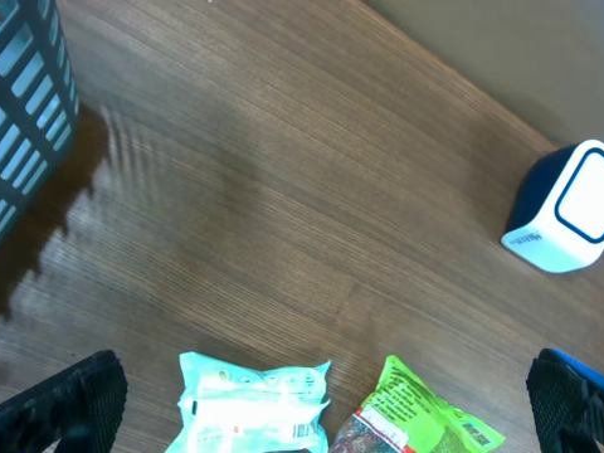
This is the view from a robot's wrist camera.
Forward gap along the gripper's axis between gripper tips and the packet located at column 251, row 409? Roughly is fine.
15 cm
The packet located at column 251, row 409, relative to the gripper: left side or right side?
left
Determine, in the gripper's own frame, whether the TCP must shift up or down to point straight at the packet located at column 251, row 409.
down
